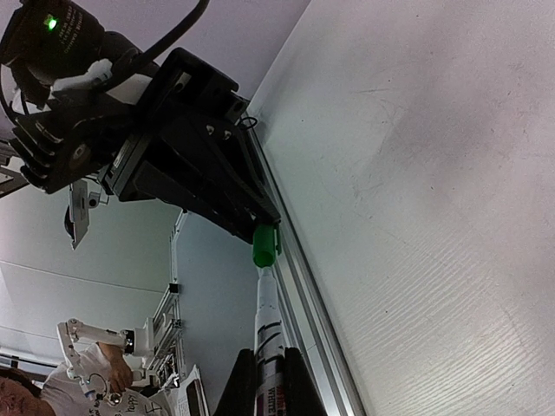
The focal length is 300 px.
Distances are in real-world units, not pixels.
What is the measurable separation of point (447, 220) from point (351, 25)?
350 mm

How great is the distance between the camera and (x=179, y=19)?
1.701ft

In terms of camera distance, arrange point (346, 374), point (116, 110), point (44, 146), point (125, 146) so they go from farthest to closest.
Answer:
point (346, 374) > point (125, 146) > point (116, 110) > point (44, 146)

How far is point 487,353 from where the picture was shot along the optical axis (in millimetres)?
169

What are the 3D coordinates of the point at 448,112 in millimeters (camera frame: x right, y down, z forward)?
(174, -95, 244)

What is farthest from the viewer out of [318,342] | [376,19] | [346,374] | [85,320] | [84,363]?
[85,320]

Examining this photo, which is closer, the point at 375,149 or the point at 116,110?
the point at 116,110

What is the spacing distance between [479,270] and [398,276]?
8.3 cm

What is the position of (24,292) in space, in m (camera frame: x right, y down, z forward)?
(-1.646, 0.555, 1.479)

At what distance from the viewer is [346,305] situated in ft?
1.02

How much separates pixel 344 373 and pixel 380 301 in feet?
0.29

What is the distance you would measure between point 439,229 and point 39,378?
14.300ft

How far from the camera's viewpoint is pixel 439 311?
217 mm

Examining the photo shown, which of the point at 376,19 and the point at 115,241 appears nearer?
the point at 376,19

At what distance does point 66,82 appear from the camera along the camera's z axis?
95mm

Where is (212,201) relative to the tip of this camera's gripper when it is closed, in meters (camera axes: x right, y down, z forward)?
(-0.034, -0.056, 0.067)

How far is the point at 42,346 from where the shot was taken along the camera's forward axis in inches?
78.81

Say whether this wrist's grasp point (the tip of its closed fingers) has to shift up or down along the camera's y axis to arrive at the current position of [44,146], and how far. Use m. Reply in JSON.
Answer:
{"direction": "up", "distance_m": 0.073}

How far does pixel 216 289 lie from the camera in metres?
0.61

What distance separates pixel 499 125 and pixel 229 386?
270mm

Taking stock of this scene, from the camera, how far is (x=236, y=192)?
158 millimetres

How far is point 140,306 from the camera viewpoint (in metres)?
1.82

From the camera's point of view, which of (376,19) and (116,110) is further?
(376,19)

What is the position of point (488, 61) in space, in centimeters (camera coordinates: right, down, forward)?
(20.7, -14.1, 20.6)

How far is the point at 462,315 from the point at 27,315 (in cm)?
255.9

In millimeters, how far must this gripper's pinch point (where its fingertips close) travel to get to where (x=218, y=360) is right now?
520

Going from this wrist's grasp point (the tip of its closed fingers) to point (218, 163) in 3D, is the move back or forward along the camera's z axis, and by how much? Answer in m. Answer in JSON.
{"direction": "forward", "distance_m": 0.061}
